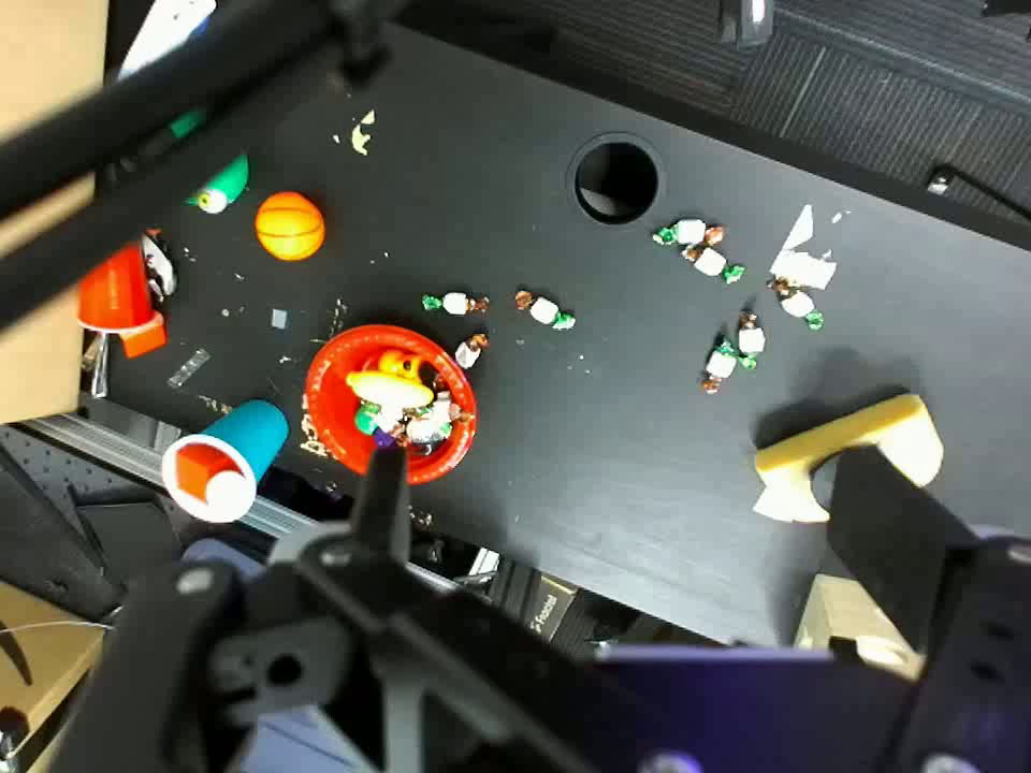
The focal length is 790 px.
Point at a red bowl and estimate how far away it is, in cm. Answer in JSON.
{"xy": [357, 347], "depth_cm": 76.9}
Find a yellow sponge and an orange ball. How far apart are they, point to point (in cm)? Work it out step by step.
Yellow sponge: pixel (896, 427), depth ≈ 69.3 cm
Orange ball: pixel (289, 223), depth ≈ 73.4 cm
Difference across the image ≈ 57.5 cm
Depth difference = 73.4 − 69.3 = 4.1 cm
Total distance = √(difference across the image² + depth difference²) = √(57.5² + 4.1²) = 57.6 cm
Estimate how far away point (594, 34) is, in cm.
139.5
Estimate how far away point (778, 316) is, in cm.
71.7
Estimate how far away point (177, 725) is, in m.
0.083
